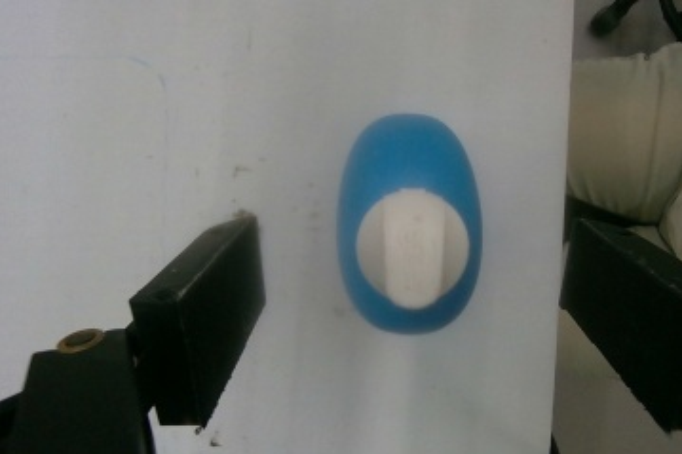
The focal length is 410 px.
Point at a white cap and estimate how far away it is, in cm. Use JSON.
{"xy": [413, 242], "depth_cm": 11.3}
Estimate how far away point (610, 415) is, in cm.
90.2
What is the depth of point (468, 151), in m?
0.303
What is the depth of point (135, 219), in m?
0.317
